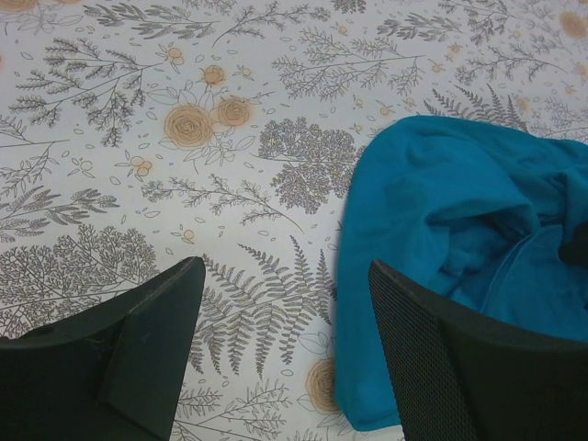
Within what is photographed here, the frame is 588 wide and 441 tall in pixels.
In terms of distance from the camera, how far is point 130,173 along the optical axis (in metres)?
0.280

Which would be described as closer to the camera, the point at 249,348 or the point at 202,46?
the point at 249,348

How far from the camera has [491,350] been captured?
0.198ft

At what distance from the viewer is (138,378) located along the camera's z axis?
8.8cm

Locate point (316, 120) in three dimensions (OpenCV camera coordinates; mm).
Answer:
(27, -94, 330)

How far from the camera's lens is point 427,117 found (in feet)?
1.102

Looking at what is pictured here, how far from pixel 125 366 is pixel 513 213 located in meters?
0.300

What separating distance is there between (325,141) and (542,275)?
21.4cm

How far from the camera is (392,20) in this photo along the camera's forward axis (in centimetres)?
38.2

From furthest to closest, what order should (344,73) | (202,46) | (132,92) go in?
(344,73)
(202,46)
(132,92)

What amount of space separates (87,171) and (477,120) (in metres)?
0.372

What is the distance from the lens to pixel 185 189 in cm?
28.7

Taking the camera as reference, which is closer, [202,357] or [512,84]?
[202,357]

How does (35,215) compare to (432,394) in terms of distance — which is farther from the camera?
(35,215)

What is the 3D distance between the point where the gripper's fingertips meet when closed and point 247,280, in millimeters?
137

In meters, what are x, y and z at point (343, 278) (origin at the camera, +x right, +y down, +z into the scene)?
(0.044, 0.043, 0.282)

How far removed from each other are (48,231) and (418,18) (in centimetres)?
41.3

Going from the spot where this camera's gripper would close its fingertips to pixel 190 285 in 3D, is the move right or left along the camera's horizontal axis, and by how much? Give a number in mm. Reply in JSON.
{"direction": "left", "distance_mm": 34}

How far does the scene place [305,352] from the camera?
277mm

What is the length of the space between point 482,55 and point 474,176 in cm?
21.3

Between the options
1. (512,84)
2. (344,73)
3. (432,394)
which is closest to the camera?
(432,394)

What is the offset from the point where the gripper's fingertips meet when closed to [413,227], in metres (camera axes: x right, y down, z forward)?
(0.091, -0.015, 0.105)

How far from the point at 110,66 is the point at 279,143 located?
0.508 feet

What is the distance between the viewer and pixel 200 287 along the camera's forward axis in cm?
14.9

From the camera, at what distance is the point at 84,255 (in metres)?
0.258

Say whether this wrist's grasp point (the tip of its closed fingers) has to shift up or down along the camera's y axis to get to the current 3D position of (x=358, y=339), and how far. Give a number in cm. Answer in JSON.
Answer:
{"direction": "down", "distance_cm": 6.2}

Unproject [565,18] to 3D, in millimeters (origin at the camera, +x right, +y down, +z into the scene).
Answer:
(350, -257, 448)
